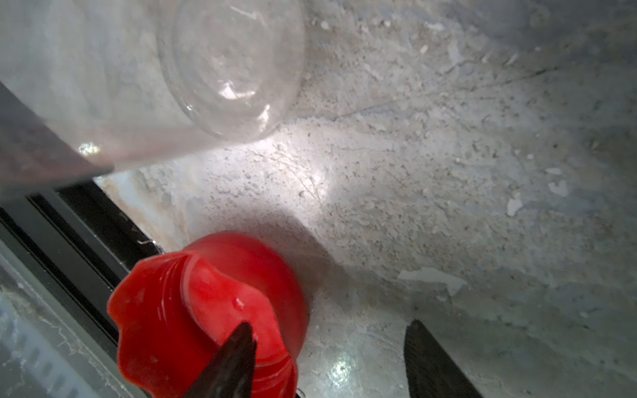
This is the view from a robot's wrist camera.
Work out whether the spot at column 363, row 310 or the spot at column 456, row 93 is the more distant one.
The spot at column 363, row 310.
Which is nearer in depth, the spot at column 523, row 32 or the spot at column 313, row 384?
The spot at column 523, row 32.
Could you tell me how far apart the red lid at column 204, row 298 and the spot at column 523, row 32 really are in cm?
14.6 cm.
Give me the depth of the red lid at column 204, row 298. In cm, please.
12.0 cm.
Of the spot at column 256, row 155 and the spot at column 561, row 89, which one is farther from the camera?
The spot at column 256, row 155.
